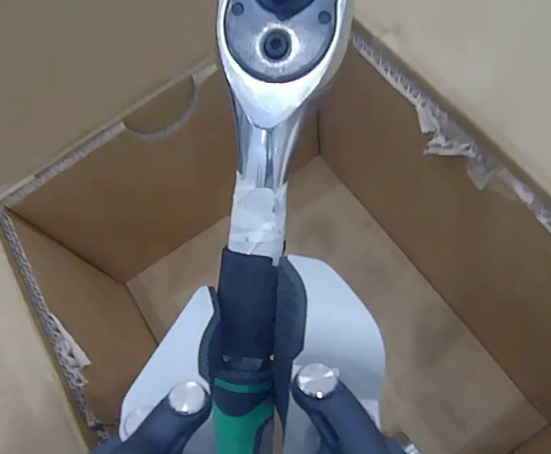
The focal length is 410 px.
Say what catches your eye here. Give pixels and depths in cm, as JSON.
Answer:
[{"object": "ratchet wrench", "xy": [281, 19], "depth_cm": 11.4}]

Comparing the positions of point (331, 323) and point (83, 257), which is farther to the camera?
point (83, 257)

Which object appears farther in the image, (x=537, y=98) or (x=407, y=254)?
(x=407, y=254)

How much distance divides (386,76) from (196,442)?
8.08 inches

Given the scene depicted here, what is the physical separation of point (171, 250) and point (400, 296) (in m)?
0.201

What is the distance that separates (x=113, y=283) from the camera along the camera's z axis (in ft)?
1.101

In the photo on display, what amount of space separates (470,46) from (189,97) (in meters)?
0.159

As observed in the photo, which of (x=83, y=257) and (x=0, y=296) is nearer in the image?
(x=0, y=296)

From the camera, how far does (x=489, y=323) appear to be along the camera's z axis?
0.279 m

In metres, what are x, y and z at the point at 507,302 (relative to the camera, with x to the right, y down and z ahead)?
(0.139, 0.047, 0.245)

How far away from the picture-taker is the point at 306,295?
103 mm

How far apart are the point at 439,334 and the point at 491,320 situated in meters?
0.050

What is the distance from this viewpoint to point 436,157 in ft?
0.754

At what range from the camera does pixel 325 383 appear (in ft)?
0.267

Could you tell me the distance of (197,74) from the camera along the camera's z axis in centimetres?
25.3

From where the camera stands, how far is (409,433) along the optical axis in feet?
0.948

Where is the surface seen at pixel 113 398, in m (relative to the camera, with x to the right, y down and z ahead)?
(-0.088, 0.094, 0.212)

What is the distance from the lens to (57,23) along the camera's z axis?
20.4 cm
